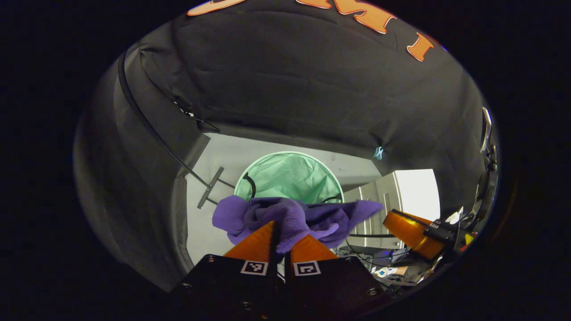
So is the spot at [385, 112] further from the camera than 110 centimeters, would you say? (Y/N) N.
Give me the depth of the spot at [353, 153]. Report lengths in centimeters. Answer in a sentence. The distance between the lens and the spot at [353, 153] is 102.6 centimeters.
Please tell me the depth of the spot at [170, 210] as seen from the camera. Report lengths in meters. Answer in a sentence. The z-distance from the camera to the spot at [170, 210] is 0.634 meters.
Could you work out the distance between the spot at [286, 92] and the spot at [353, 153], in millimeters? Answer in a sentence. A straight line from the spot at [286, 92] to the spot at [353, 153] would be 745 millimeters long.
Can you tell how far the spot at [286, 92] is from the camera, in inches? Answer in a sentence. From the viewpoint of this photo, the spot at [286, 92] is 23.1 inches away.
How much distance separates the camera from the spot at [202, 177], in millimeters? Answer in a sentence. The spot at [202, 177] has a depth from the camera of 827 millimeters.
